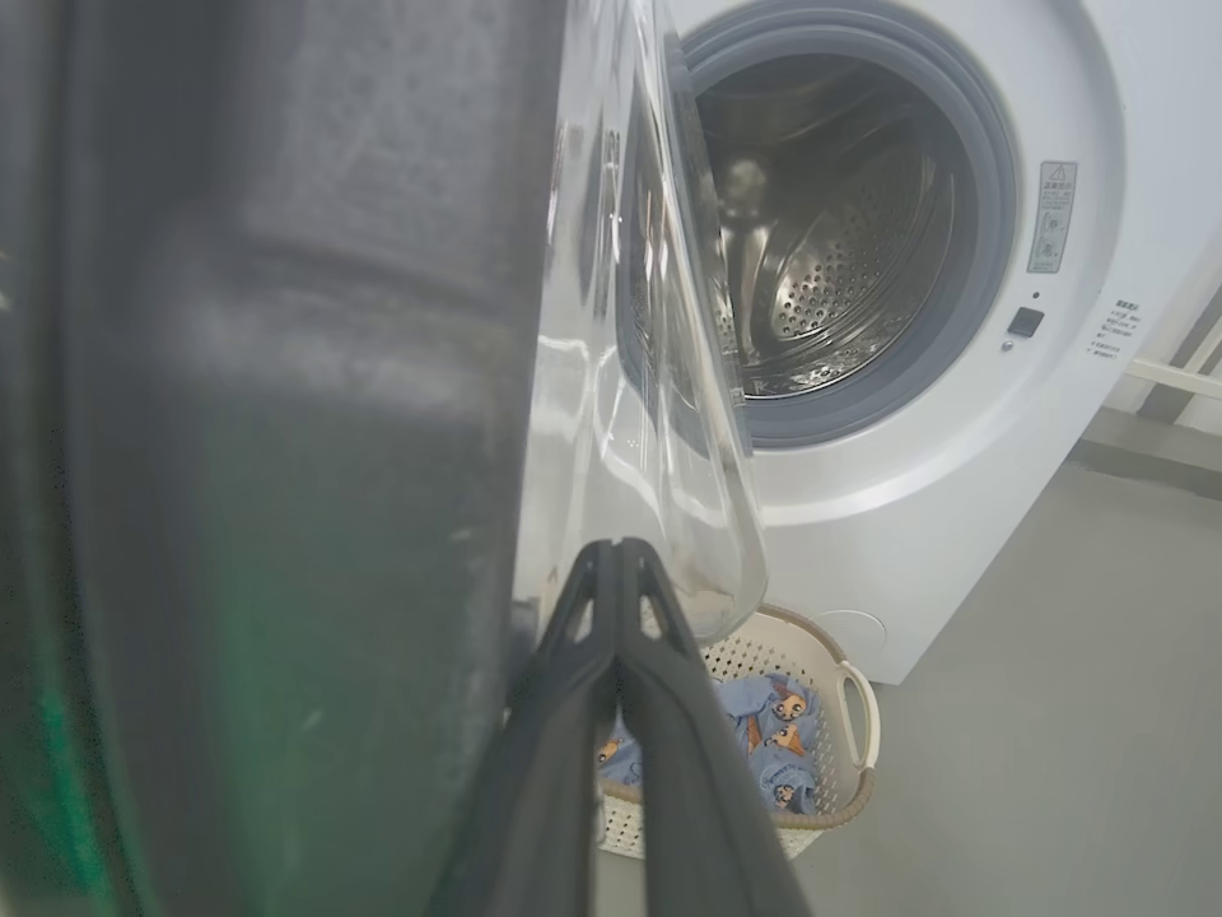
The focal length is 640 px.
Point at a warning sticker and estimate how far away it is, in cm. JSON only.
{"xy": [1055, 199], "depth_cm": 44.5}
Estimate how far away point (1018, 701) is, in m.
0.756
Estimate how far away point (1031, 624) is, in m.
0.876
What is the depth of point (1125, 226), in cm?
43.7
